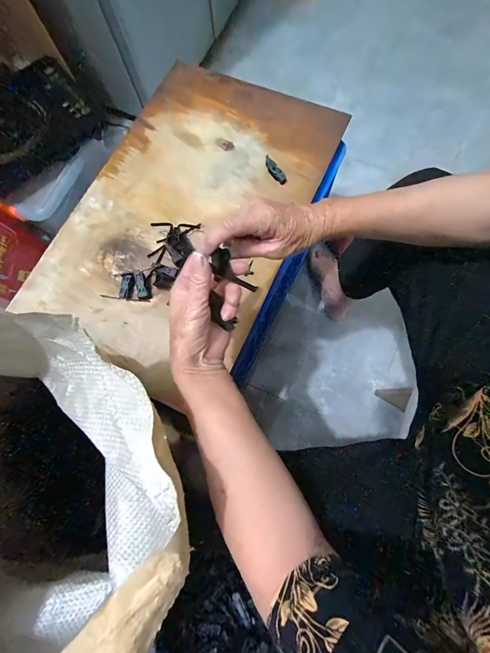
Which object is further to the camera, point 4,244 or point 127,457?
point 4,244

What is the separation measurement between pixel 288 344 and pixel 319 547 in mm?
560

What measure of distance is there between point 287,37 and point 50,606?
1552 millimetres

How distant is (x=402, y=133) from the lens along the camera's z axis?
927 mm

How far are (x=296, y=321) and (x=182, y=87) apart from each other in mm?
592

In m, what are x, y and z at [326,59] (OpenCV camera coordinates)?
(0.313, -1.015, 1.075)

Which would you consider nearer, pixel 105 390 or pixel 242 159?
pixel 105 390

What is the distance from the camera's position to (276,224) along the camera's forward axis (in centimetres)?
29.6

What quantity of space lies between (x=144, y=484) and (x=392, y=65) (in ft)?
4.929

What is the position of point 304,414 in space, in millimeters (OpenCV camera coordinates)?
(152, 224, 713)

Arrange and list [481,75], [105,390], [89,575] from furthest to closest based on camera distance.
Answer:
[481,75], [89,575], [105,390]

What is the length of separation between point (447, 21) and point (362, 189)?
0.722 m

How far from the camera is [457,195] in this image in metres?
0.286

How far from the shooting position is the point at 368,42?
1079 mm

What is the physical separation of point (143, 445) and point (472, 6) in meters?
1.683

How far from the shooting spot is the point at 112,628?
0.177 metres

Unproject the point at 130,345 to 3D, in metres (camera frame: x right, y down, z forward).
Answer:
(-0.188, 0.032, 0.466)

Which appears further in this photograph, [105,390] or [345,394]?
[345,394]

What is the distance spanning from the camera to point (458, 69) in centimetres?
98.9

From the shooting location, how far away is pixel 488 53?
945 millimetres

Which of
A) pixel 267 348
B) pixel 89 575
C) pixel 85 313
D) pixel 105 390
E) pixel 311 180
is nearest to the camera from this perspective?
pixel 105 390

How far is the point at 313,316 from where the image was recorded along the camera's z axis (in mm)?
790

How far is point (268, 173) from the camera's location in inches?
21.14
